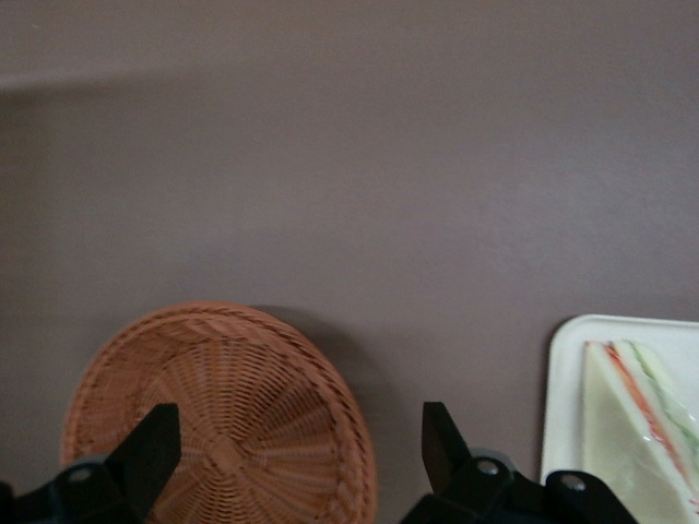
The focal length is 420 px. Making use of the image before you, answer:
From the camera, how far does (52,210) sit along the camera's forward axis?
459mm

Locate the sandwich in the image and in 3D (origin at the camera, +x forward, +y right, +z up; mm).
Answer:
(636, 428), at (344, 232, -131)

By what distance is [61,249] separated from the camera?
45.6cm

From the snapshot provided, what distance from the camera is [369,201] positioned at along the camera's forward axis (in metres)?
0.393

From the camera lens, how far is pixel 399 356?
388 mm

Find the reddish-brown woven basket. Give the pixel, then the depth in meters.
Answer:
(229, 415), 0.405 meters

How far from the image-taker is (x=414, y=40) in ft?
1.266

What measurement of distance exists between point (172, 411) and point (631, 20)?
0.442m

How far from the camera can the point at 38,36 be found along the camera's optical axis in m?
0.463

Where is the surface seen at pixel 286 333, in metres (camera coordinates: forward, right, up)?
(0.350, -0.054, -0.054)

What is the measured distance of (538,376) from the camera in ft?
1.198

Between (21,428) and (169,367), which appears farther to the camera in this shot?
(21,428)

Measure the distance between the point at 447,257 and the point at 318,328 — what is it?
0.448 feet

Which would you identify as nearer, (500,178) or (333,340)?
(500,178)

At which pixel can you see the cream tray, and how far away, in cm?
[564,381], 35.7 cm

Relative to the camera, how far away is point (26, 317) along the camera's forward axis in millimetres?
465

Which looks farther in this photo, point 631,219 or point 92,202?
point 92,202

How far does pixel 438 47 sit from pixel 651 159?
0.205m

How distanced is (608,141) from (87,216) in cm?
51.1

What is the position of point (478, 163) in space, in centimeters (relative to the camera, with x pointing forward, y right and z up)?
(37.5, 11.2, 9.3)
